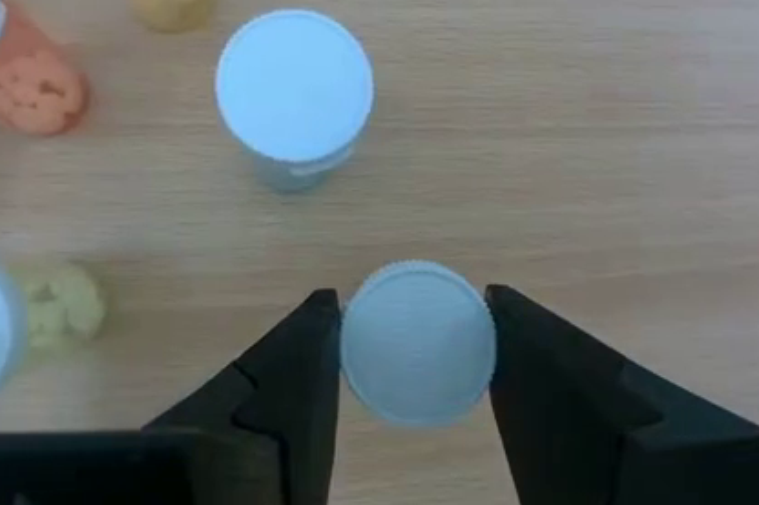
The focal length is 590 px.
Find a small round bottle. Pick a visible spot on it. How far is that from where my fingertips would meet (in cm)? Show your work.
Where the fingertips would meet: pixel (408, 317), depth ≈ 11.0 cm
Small round bottle: pixel (416, 341), depth ≈ 9.4 cm
Forward = object depth − fingertip depth = 9.4 − 11.0 = -1.6 cm
Right of the fingertips ≈ 0.0 cm
Down from the fingertips ≈ 0.1 cm
Distance = √(forward² + right² + down²) = √((-1.6)² + 0.0² + 0.1²) = 1.6 cm
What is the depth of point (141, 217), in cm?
14.8
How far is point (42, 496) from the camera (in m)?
0.036
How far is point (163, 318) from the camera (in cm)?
14.7
